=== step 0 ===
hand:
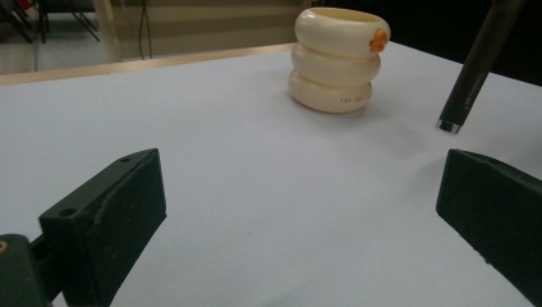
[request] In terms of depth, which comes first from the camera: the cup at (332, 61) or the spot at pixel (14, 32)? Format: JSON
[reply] {"answer": "cup at (332, 61)"}
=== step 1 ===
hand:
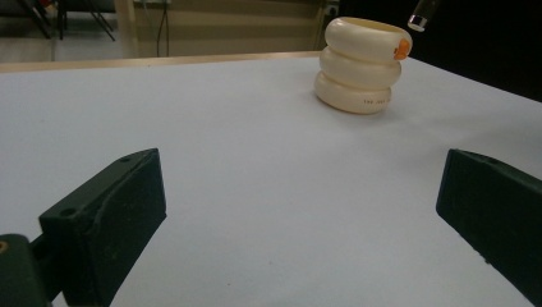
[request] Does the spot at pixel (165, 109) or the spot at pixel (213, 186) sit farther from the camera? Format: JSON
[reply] {"answer": "spot at pixel (165, 109)"}
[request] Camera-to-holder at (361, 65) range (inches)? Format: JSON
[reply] {"answer_in": 12.4}
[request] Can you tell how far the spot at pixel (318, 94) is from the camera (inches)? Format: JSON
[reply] {"answer_in": 14.2}
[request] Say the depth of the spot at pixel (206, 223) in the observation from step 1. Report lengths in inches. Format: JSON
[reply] {"answer_in": 7.0}
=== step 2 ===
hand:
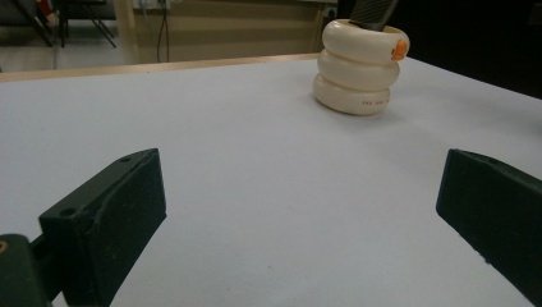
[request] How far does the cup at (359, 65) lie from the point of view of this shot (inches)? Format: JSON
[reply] {"answer_in": 12.4}
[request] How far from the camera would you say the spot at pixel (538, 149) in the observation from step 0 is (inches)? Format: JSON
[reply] {"answer_in": 11.3}
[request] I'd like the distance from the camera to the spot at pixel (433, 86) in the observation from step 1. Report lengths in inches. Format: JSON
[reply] {"answer_in": 19.2}
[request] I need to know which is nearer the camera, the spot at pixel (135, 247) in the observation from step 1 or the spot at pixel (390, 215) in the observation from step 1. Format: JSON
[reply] {"answer": "spot at pixel (135, 247) in the observation from step 1"}
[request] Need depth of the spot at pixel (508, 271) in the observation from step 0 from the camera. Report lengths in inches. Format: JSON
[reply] {"answer_in": 2.8}
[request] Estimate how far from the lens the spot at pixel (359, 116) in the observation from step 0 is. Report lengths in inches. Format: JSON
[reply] {"answer_in": 12.6}
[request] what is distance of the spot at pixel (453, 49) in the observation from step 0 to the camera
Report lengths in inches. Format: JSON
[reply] {"answer_in": 26.8}
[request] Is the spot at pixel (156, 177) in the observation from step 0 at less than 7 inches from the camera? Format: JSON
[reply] {"answer": true}
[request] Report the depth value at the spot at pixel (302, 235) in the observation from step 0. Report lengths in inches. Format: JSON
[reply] {"answer_in": 7.0}
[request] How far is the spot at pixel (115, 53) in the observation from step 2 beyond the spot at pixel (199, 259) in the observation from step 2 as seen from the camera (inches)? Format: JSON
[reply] {"answer_in": 94.5}
